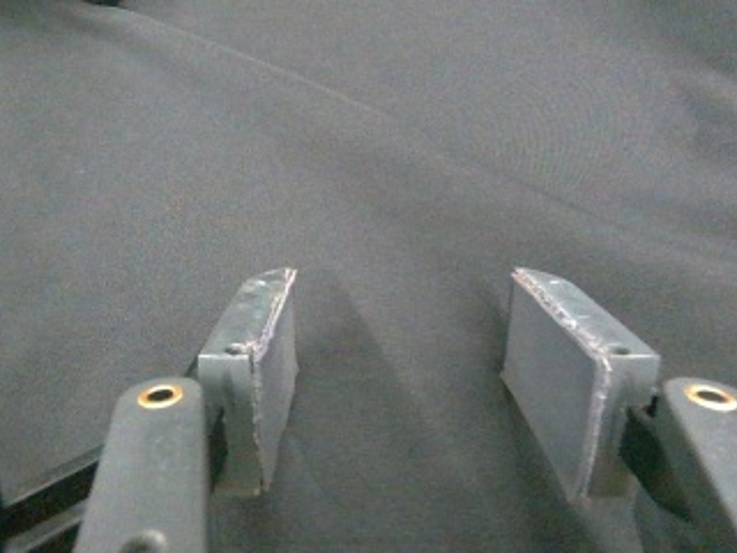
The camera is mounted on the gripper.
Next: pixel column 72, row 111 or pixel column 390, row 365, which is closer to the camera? pixel column 390, row 365
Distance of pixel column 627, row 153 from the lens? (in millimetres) 160 millimetres
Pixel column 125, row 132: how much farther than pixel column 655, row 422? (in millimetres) 107 millimetres
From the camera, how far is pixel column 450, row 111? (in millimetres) 172 millimetres
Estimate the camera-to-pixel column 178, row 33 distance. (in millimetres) 189 millimetres
